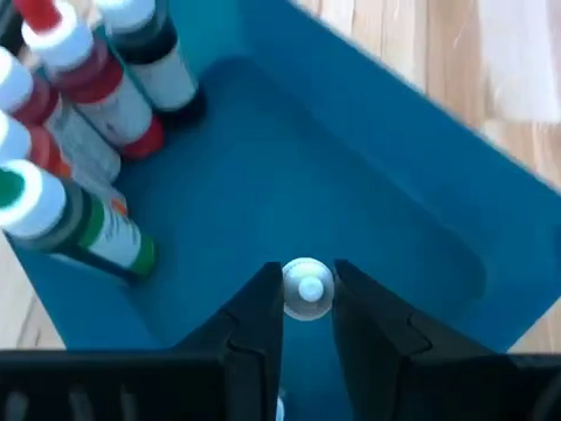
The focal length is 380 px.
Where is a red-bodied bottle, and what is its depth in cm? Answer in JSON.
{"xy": [88, 75], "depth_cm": 18.7}
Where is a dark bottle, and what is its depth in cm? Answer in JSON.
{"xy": [139, 27], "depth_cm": 18.8}
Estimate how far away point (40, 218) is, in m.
0.145
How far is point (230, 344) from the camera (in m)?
0.062
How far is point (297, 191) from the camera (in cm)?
23.1
